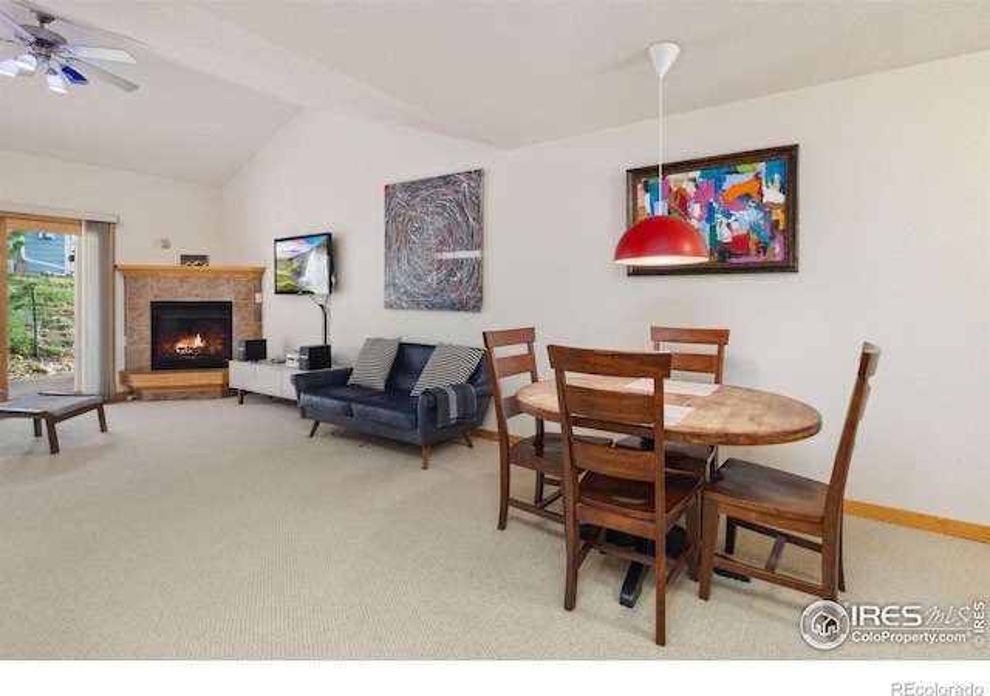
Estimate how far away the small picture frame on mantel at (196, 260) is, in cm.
627.3
